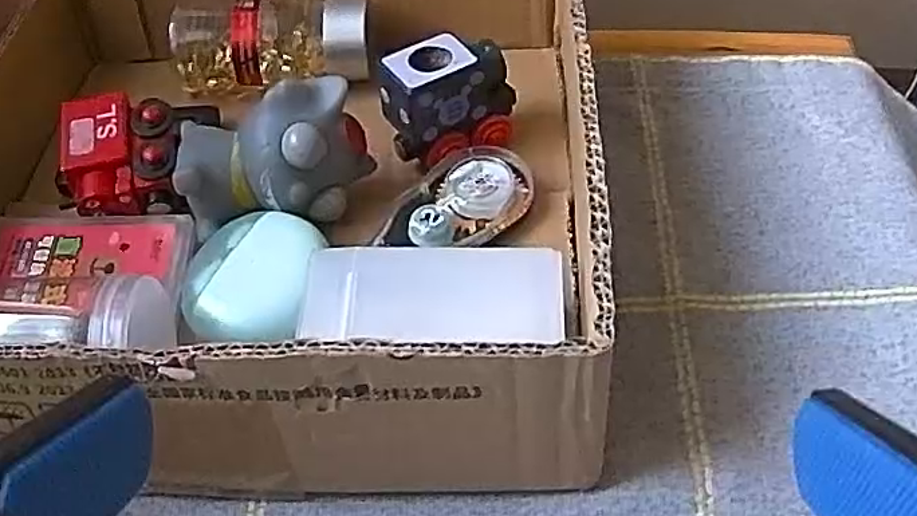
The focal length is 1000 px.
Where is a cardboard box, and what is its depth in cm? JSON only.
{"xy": [291, 416], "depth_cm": 27.9}
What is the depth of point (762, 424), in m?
0.328
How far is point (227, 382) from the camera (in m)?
0.269
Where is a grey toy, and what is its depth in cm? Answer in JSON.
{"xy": [298, 150], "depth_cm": 35.9}
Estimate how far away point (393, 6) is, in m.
0.474
